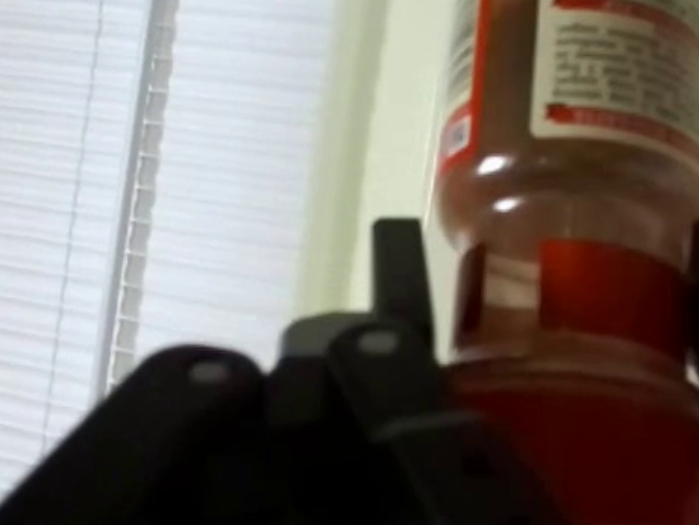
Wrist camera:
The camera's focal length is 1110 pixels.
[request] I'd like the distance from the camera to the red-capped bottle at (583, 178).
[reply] Approx. 15.7 centimeters.
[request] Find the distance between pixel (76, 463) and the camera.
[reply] Approx. 10.5 centimeters.
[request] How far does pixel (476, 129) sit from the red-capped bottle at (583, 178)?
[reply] Approx. 1.8 centimeters.
